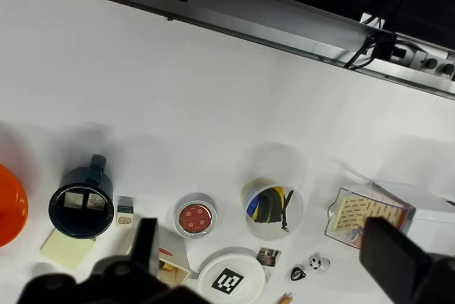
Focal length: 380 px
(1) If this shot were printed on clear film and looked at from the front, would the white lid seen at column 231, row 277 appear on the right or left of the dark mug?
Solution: right
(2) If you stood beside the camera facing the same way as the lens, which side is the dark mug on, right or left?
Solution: left
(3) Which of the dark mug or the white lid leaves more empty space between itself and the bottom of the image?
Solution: the dark mug
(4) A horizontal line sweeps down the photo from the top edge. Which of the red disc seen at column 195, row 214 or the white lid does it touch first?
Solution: the red disc
